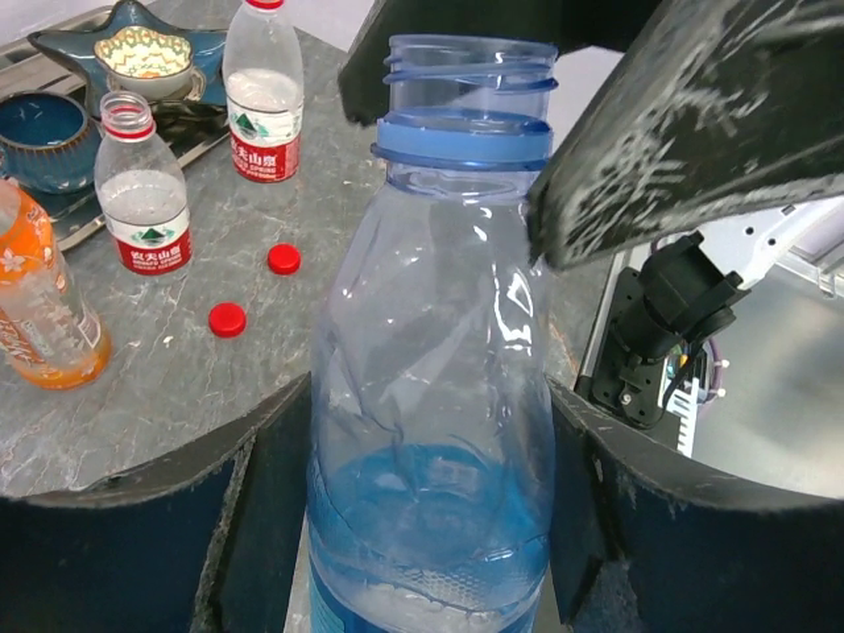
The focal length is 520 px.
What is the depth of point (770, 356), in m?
0.611
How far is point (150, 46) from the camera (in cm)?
57.9
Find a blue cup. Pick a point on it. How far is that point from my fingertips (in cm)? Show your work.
Where the fingertips would meet: at (424, 383), depth ≈ 14.9 cm
Blue cup: at (40, 132), depth ≈ 48.0 cm
Forward = object depth − fingertip depth = 48.0 − 14.9 = 33.1 cm
Right of the fingertips ≈ -36.5 cm
Down from the fingertips ≈ -19.4 cm
Distance = √(forward² + right² + down²) = √(33.1² + (-36.5)² + (-19.4)²) = 53.0 cm
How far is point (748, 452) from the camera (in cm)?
52.9
